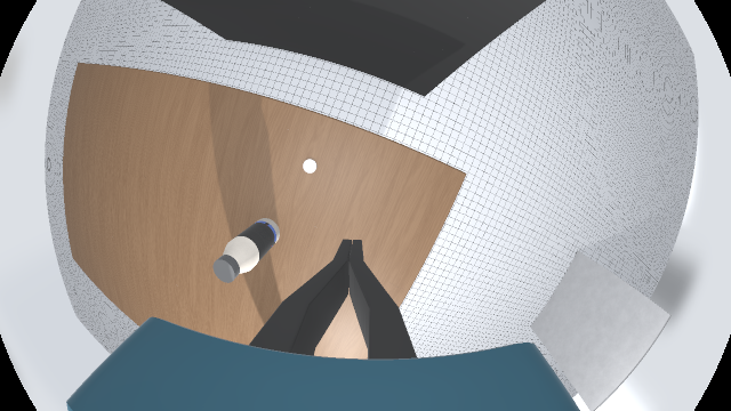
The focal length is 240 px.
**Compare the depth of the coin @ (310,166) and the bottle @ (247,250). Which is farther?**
coin

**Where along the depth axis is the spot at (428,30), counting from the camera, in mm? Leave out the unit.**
464

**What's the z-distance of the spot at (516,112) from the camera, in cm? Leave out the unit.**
106.2

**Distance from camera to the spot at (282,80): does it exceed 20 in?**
Yes

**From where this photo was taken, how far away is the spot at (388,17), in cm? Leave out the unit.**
47.0

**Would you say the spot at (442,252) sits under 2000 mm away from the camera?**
Yes

